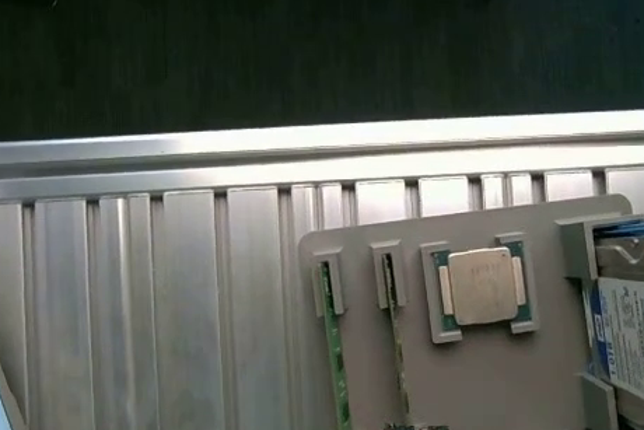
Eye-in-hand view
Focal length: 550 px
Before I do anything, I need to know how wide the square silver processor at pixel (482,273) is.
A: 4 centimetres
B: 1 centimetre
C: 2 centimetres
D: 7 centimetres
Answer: A: 4 centimetres
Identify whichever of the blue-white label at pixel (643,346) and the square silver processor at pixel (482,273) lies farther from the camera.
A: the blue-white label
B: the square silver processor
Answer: B: the square silver processor
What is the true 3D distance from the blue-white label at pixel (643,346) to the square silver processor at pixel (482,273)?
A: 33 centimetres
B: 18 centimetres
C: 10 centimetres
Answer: C: 10 centimetres
